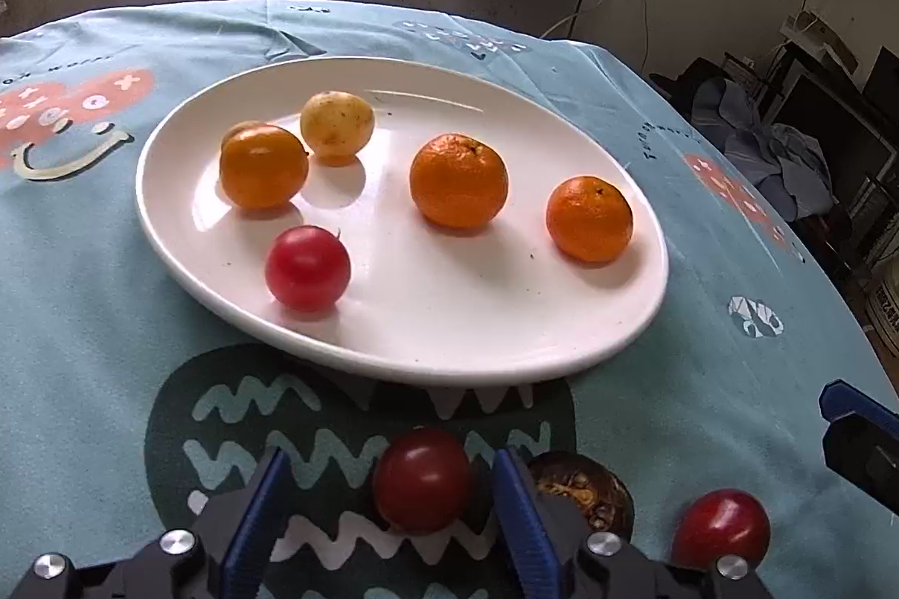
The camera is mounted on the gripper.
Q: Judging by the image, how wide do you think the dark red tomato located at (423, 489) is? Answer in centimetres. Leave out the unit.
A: 2.9
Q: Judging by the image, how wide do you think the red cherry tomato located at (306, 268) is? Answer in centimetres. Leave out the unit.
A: 2.9
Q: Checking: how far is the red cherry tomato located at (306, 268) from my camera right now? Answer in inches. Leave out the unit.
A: 5.8
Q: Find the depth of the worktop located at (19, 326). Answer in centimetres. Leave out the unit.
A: 13.3
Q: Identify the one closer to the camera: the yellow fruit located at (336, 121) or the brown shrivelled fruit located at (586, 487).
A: brown shrivelled fruit
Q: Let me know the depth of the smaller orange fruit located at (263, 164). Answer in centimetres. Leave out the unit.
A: 17.4
